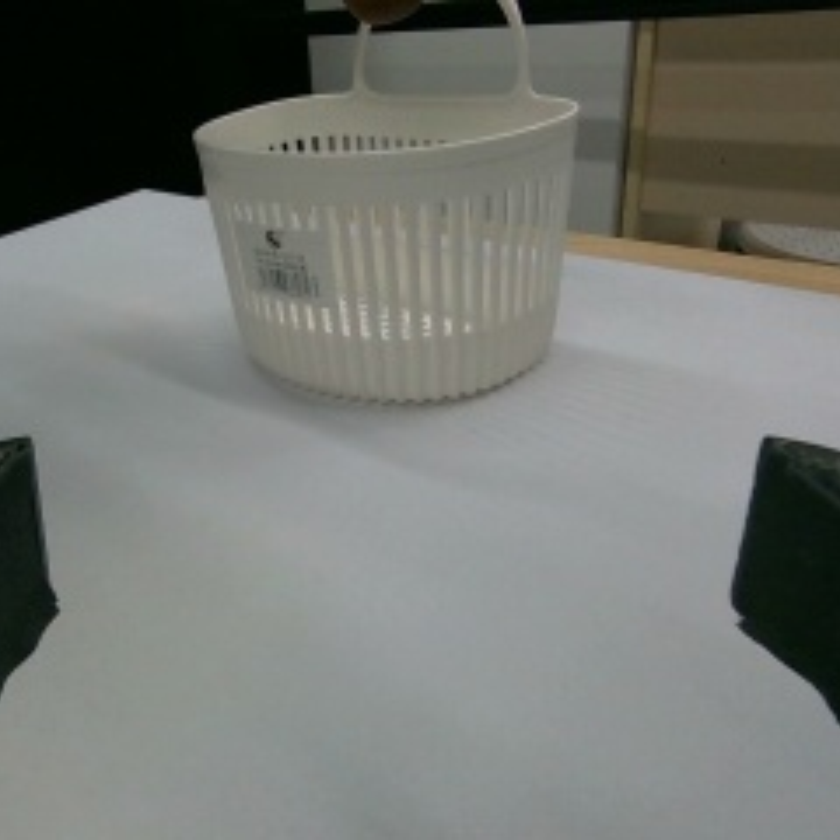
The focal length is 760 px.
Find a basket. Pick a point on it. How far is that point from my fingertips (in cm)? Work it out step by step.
Where the fingertips would meet: pixel (380, 463), depth: about 11.2 cm
Basket: pixel (390, 197), depth: about 25.9 cm
Forward = object depth - fingertip depth = 25.9 - 11.2 = 14.7 cm
Right of the fingertips: about 1.5 cm
Down from the fingertips: about -8.2 cm
Total distance = sqrt(forward^2 + right^2 + down^2) = sqrt(14.7^2 + 1.5^2 + (-8.2)^2) = 16.9 cm
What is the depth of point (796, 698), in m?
0.173
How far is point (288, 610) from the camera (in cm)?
21.5
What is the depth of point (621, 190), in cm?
142.0
